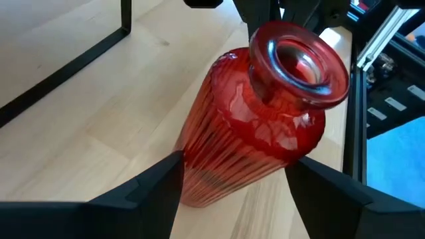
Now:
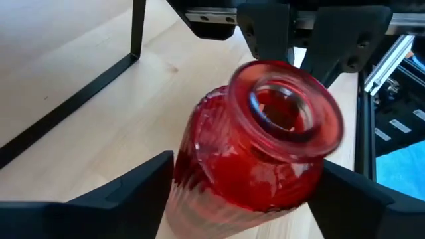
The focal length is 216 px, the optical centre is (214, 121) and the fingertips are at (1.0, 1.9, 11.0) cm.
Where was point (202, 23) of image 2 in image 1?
out of view
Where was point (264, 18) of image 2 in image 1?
out of view
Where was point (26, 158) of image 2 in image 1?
[21, 121]
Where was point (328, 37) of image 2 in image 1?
out of view
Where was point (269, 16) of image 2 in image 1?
out of view
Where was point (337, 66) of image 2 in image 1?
[321, 18]
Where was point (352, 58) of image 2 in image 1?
[334, 9]
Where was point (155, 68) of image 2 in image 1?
[145, 42]
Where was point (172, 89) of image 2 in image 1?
[163, 61]
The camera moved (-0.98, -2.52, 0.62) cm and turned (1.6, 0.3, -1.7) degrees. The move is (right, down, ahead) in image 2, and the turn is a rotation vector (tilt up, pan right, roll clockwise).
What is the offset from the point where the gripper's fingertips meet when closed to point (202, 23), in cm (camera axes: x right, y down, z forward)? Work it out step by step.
Match in image 1: out of view, so can't triangulate
Depth ≈ 16.9 cm
Right of the camera = (x - centre x) · depth / focal length = (202 - 214) · 16.9 / 216 = -0.9 cm
Down from the camera = (y - centre y) · depth / focal length = (23 - 121) · 16.9 / 216 = -7.7 cm
Offset = (right, down, depth) - fingertips = (-0.9, -7.7, 16.9) - (1.0, 1.9, 11.0) = (-1.9, -9.6, 5.9) cm
Is that point where the fingertips would close? no
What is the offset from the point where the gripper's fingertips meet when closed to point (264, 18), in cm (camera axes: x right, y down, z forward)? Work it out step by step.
Match in image 1: out of view, so can't triangulate
Depth ≈ 11.1 cm
Right of the camera = (x - centre x) · depth / focal length = (264 - 214) · 11.1 / 216 = 2.6 cm
Down from the camera = (y - centre y) · depth / focal length = (18 - 121) · 11.1 / 216 = -5.3 cm
Offset = (right, down, depth) - fingertips = (2.6, -5.3, 11.1) - (1.0, 1.9, 11.0) = (1.6, -7.2, 0.1) cm
Is that point where the fingertips would close? no
